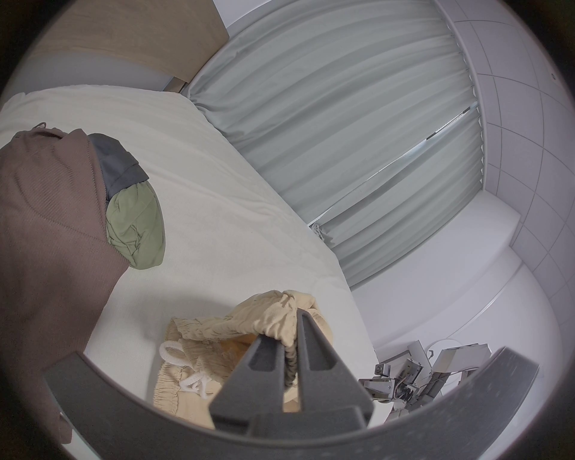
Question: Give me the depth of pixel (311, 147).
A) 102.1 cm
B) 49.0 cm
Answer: A

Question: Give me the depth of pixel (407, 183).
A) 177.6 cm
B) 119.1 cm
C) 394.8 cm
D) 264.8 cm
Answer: B

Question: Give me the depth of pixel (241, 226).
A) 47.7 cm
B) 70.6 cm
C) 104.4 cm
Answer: A

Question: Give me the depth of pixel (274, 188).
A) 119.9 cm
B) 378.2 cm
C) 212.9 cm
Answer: A

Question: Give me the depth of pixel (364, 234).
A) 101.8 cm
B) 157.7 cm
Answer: B

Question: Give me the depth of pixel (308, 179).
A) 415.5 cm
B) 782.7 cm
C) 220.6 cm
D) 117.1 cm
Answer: D

